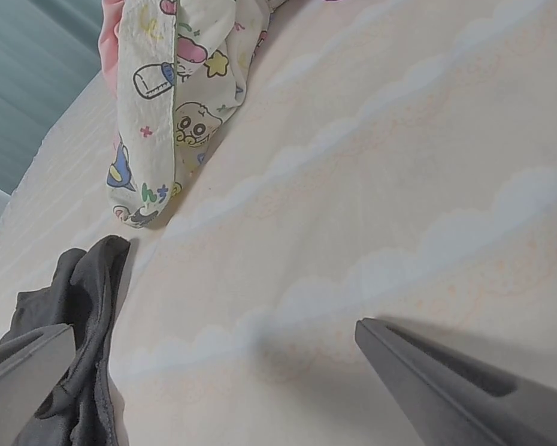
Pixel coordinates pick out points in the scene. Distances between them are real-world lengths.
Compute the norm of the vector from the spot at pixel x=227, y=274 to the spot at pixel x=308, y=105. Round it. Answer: 11cm
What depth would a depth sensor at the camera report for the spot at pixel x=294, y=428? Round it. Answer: 11cm
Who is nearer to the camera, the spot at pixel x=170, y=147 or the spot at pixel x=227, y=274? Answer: The spot at pixel x=227, y=274
